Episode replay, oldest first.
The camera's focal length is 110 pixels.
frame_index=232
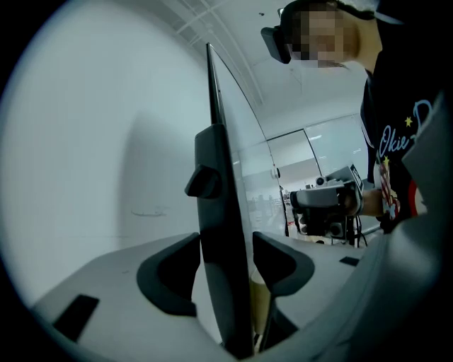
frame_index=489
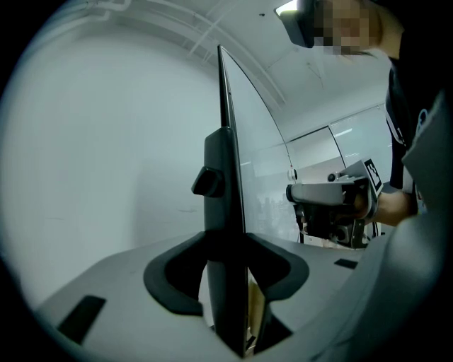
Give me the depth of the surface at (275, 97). 5.8 ft.
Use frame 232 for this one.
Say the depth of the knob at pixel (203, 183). 0.3 ft.
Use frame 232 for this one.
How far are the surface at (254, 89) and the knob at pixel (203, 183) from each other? 8.1 ft.
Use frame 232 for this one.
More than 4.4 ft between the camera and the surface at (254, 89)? Yes.
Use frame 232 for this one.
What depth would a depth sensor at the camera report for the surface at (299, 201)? 0.4 ft.
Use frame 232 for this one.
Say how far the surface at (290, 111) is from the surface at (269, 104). 1.6 ft.
